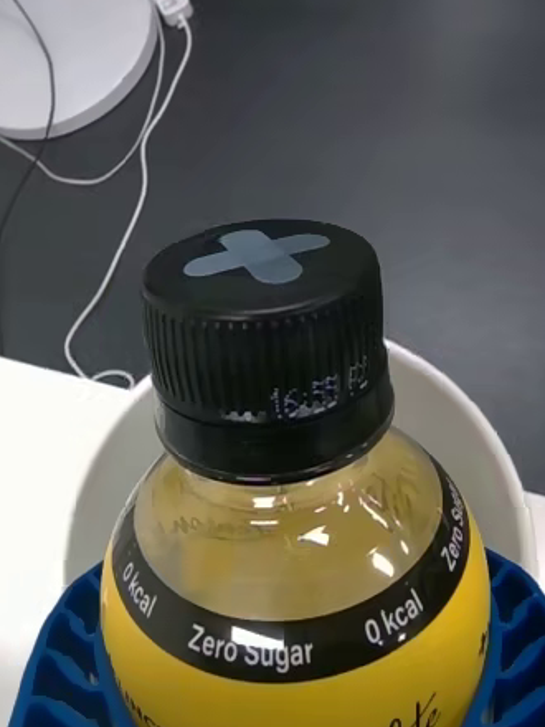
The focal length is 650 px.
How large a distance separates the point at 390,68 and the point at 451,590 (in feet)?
5.04

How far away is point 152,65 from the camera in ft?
5.25

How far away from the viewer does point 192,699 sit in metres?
0.09

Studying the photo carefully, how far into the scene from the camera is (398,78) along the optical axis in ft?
4.69

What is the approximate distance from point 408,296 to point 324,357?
1216 mm

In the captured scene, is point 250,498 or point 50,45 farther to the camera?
point 50,45

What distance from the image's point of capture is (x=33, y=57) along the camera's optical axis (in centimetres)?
164.1

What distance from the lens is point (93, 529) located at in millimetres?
312

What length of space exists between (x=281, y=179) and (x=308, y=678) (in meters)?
1.40

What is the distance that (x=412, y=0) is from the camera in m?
1.49

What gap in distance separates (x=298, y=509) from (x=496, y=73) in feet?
4.98

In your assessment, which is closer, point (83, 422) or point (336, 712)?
point (336, 712)

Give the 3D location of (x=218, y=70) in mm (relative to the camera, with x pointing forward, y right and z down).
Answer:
(1550, -128, -705)

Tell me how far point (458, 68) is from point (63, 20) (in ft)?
3.28

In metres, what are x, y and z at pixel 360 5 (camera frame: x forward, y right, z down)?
(1.518, 0.211, -0.854)

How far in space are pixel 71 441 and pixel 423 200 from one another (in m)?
0.99

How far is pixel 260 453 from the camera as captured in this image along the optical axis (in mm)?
91

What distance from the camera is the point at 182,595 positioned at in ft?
0.32

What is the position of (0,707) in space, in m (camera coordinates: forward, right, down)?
(0.512, -0.210, 0.267)

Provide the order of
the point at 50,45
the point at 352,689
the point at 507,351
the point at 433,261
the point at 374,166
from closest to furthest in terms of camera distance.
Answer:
the point at 352,689, the point at 507,351, the point at 433,261, the point at 374,166, the point at 50,45

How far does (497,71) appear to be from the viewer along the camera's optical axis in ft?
4.53

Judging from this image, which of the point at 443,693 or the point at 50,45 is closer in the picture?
the point at 443,693

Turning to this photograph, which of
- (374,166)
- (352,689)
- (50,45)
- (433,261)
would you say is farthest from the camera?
(50,45)
